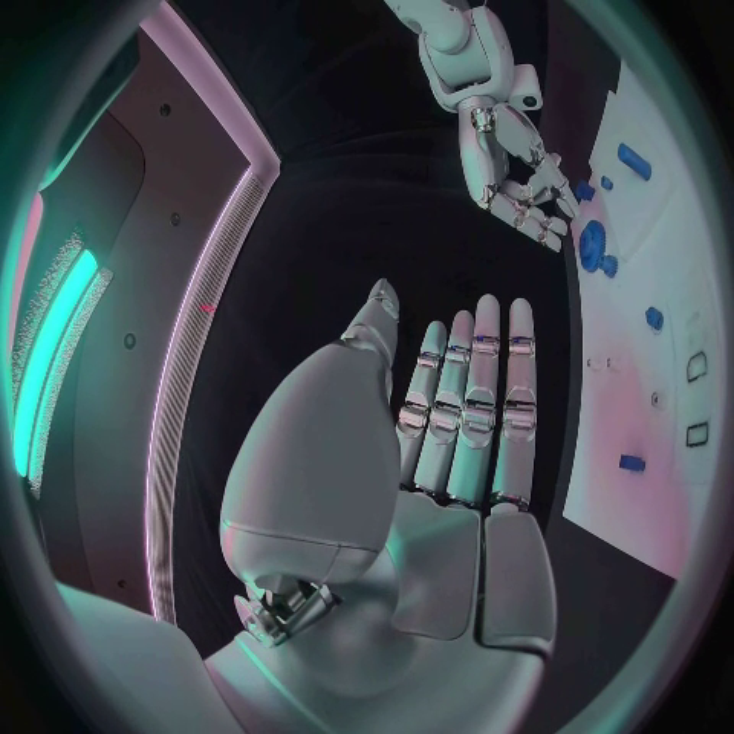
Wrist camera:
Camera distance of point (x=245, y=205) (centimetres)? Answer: About 110.3cm from the camera.
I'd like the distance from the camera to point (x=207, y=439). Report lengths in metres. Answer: That's 0.796m.
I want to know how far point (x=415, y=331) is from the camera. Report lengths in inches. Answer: Depth: 23.0in.
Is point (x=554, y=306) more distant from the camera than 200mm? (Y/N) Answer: Y
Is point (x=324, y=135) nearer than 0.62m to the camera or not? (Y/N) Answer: N
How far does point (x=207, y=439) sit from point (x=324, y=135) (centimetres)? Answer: My estimate is 160.9cm.
